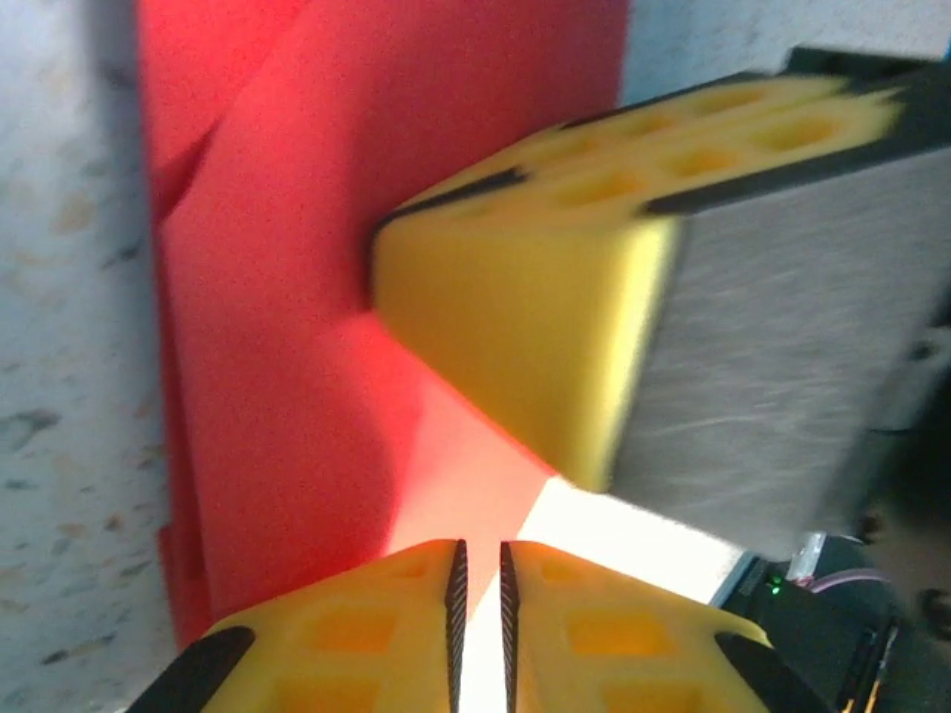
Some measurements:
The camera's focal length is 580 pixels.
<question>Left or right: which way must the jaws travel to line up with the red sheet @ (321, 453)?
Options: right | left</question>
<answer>left</answer>
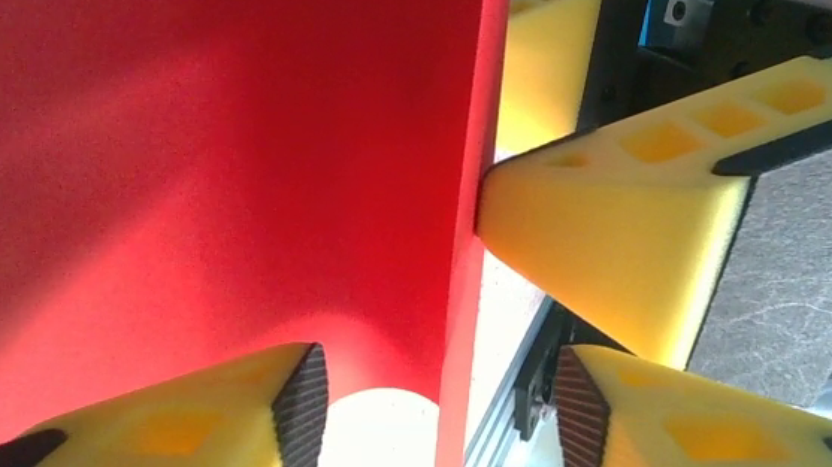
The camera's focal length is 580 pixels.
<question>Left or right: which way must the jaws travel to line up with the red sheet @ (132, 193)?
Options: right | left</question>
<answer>left</answer>
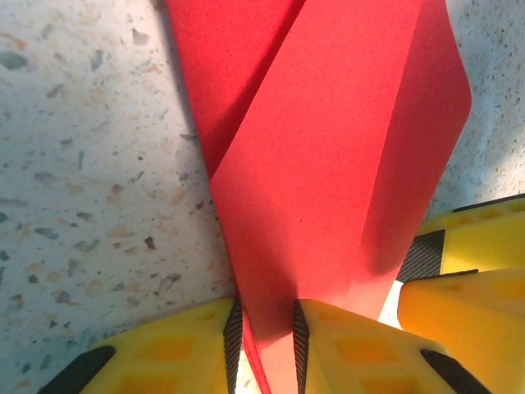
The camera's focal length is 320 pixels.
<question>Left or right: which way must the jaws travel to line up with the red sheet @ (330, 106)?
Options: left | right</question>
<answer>right</answer>
